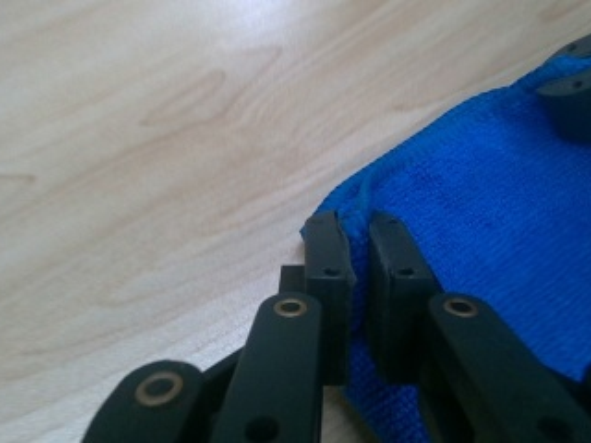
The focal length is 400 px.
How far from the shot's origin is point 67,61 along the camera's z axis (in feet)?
0.50

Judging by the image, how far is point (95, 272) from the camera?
0.388ft

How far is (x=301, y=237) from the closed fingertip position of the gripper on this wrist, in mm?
17

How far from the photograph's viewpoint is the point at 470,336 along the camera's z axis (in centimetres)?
5.9

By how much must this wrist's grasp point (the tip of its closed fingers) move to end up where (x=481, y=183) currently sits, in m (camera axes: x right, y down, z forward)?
(0.041, -0.019, 0.002)

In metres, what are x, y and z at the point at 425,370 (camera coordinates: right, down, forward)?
(0.024, 0.027, 0.072)

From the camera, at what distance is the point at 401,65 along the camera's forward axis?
0.518 ft

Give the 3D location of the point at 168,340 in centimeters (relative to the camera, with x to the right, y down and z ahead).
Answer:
(-3.5, 3.3, 11.1)

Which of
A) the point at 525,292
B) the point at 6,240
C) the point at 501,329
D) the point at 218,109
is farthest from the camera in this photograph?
the point at 218,109

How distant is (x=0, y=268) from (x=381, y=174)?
0.11 m

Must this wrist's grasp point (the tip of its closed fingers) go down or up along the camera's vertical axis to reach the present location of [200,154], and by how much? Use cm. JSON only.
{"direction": "up", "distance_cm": 3.0}

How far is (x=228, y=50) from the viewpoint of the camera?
0.516 ft

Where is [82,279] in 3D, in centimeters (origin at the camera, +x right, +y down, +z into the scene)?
(-6.1, 1.7, 11.7)

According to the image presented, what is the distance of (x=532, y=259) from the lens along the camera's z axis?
105 millimetres

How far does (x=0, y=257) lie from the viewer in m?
0.12

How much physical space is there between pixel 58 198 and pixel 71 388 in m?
0.06

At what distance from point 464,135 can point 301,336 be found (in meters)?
0.09

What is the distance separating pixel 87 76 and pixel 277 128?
0.240 feet

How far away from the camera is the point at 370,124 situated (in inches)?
5.71

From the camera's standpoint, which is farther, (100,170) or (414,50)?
(414,50)

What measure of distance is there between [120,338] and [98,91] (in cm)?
9.0

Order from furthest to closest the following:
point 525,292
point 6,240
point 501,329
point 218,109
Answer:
1. point 218,109
2. point 6,240
3. point 525,292
4. point 501,329

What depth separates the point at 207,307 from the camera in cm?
11.5

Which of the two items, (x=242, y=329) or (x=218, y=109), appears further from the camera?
(x=218, y=109)

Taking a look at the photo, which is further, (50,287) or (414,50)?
(414,50)

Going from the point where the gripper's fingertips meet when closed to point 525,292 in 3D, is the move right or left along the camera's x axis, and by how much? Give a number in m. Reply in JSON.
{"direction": "right", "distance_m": 0.045}

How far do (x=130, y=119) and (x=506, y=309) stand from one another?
13.2 centimetres
